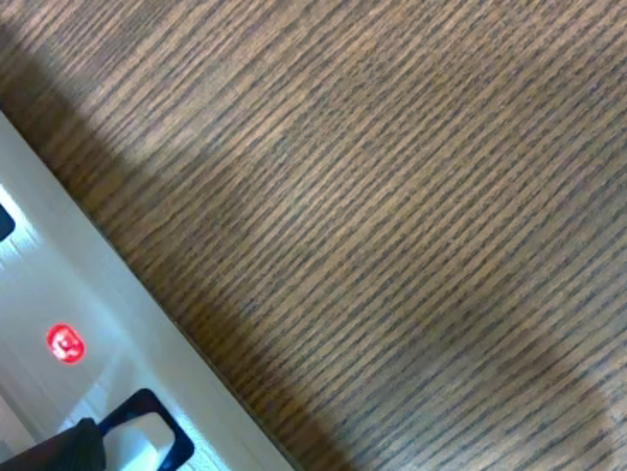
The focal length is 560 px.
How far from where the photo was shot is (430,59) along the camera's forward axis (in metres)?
0.11

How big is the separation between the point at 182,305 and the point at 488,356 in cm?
6.5

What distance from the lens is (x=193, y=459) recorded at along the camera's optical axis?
10.2 centimetres

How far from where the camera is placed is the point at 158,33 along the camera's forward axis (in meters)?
0.12

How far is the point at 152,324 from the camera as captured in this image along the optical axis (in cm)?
11.4

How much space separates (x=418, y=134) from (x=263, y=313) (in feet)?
0.16

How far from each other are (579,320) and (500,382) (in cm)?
1.9

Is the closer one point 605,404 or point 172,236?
point 605,404

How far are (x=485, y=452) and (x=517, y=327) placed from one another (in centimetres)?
2.6

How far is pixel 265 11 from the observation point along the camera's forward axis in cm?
11.5

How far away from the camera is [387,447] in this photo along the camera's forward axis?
4.36 inches

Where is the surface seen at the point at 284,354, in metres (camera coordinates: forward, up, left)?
(0.116, -0.025, 0.006)

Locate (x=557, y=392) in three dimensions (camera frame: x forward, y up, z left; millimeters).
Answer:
(101, -30, -46)

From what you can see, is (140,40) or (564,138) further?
(140,40)

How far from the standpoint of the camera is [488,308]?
0.10m

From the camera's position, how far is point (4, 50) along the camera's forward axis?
133mm

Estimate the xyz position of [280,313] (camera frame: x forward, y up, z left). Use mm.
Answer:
(116, -16, 6)

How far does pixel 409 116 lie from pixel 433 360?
0.157ft

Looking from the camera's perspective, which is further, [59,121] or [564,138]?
[59,121]

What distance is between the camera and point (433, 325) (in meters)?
0.11
